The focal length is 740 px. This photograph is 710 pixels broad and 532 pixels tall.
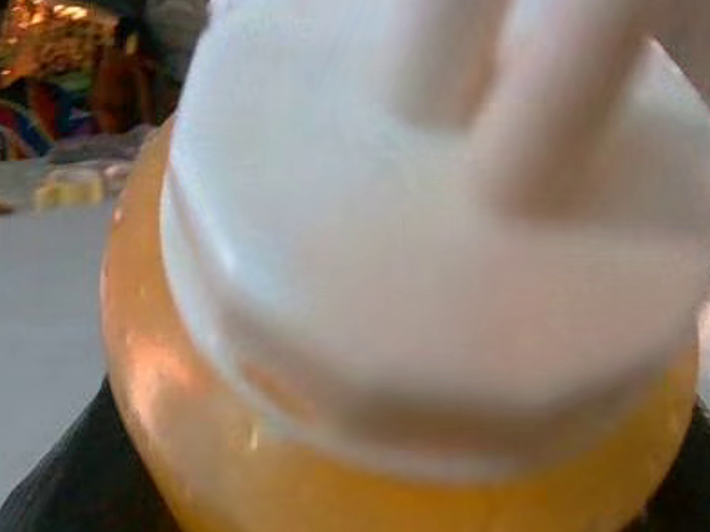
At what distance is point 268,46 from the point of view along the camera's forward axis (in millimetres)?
62

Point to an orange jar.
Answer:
(406, 362)

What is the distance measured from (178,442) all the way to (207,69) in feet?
0.102

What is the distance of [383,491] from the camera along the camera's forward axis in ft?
0.194

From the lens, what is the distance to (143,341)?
0.061 meters

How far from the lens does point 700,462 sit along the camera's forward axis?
0.221ft

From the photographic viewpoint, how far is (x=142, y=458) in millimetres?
63

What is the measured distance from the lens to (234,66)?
0.061 m

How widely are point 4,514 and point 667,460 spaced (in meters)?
0.058

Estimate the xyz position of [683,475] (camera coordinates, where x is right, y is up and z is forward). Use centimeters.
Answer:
(2.9, -1.9, 6.6)

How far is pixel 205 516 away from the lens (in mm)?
60

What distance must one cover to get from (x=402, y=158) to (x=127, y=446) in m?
0.034

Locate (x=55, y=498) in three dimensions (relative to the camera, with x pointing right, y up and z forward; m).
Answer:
(-0.025, -0.020, 0.060)

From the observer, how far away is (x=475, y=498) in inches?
2.36

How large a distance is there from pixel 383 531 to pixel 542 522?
14mm
